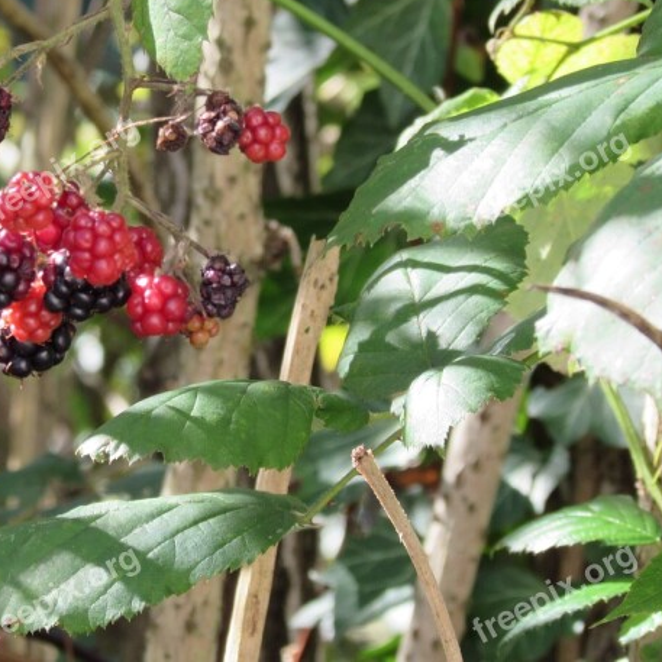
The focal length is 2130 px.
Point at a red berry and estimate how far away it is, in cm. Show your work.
Position in the image: (99, 246)
Opposite edges: (84, 210), (112, 283)
Span in the image = √((112 − 84)² + (283 − 210)²) = 78 px
Real span ≈ 1.5 cm
Depth = focal length × real span ÷ span in the image = 2130 × 1.5 ÷ 78 = 41.0 cm
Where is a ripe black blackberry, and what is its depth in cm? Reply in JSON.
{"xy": [28, 351], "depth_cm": 44.2}
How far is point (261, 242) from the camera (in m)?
0.58
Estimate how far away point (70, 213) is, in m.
0.43
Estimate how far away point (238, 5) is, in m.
0.57
